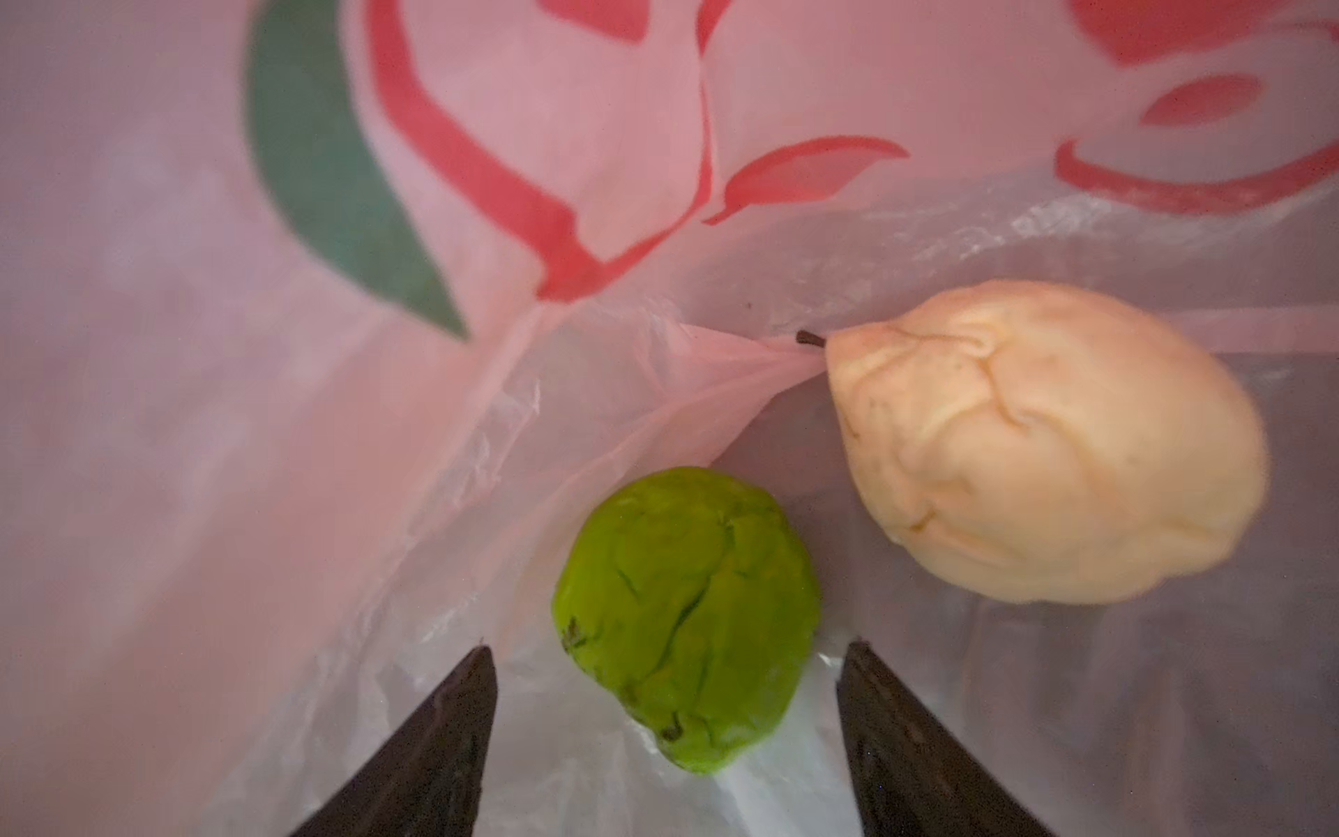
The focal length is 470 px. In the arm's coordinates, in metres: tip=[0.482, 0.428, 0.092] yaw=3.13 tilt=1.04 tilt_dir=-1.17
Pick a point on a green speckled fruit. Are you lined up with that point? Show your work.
Green speckled fruit: pixel (685, 615)
Spot straight below the gripper: (705, 671)
Offset right in the picture ≈ -0.003 m
Offset up in the picture ≈ 0.011 m
Picture right, in the arm's axes = (cos(yaw), sin(yaw)) = (cos(3.13), sin(3.13)) = (-1.000, 0.012)
Picture up, in the arm's axes = (-sin(yaw), cos(yaw)) = (-0.012, -1.000)
Move = offset right × picture right + offset up × picture up = -0.003 × (-1.000, 0.012) + 0.011 × (-0.012, -1.000) = (0.003, -0.011) m
Target = tip + move = (0.482, 0.428) + (0.003, -0.011) = (0.485, 0.417) m
Distance to move = √(0.003² + (-0.011)²) = 0.011 m
Lined up (within 0.02 m)? 0.011 < 0.02, so yes
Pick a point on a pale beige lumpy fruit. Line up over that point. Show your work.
Pale beige lumpy fruit: pixel (1043, 442)
Spot straight below the gripper: (705, 671)
Offset right in the picture ≈ 0.075 m
Offset up in the picture ≈ 0.038 m
Picture right, in the arm's axes = (cos(yaw), sin(yaw)) = (cos(3.13), sin(3.13)) = (-1.000, 0.012)
Picture up, in the arm's axes = (-sin(yaw), cos(yaw)) = (-0.012, -1.000)
Move = offset right × picture right + offset up × picture up = 0.075 × (-1.000, 0.012) + 0.038 × (-0.012, -1.000) = (-0.075, -0.037) m
Target = tip + move = (0.482, 0.428) + (-0.075, -0.037) = (0.407, 0.391) m
Distance to move = √((-0.075)² + (-0.037)²) = 0.084 m
Lined up to begin with (within 0.02 m)? 0.084 ≥ 0.02, so no
